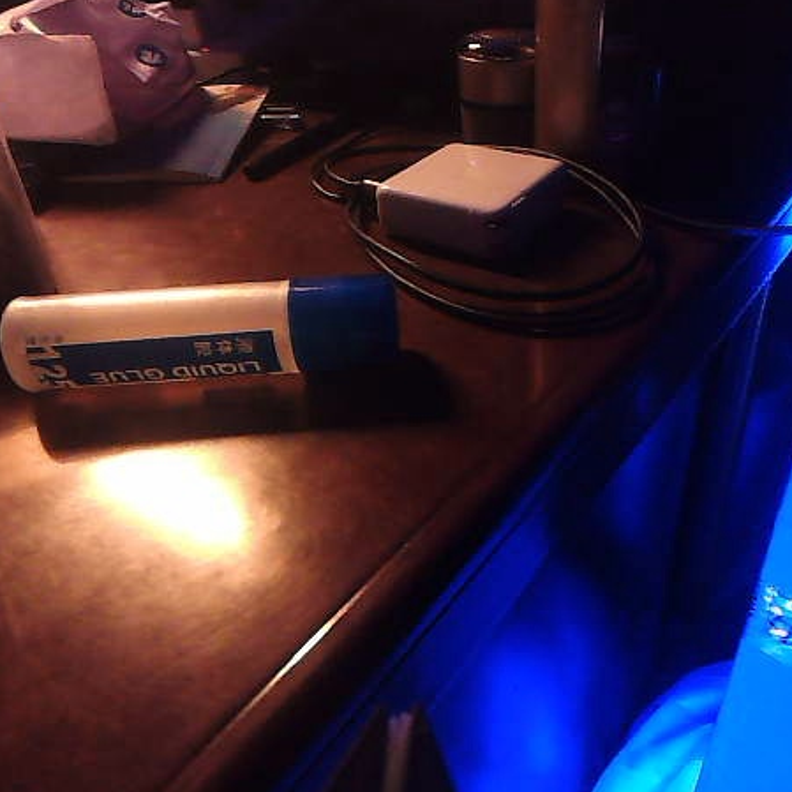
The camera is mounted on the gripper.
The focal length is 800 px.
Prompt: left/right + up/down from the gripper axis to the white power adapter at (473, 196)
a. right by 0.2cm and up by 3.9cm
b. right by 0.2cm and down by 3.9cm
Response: b.

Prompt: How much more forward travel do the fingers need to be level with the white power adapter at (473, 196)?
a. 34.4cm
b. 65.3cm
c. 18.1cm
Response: a.

